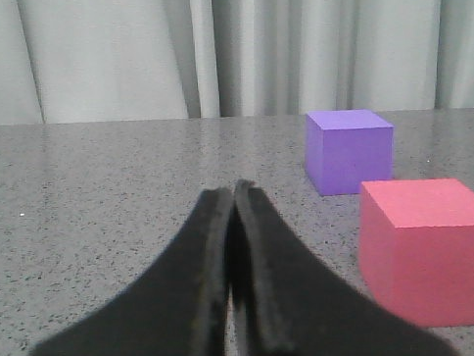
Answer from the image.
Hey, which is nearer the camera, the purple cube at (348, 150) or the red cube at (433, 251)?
The red cube, it seems.

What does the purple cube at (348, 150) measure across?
Roughly 7.8 centimeters.

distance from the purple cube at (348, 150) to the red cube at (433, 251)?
About 16.6 centimeters.

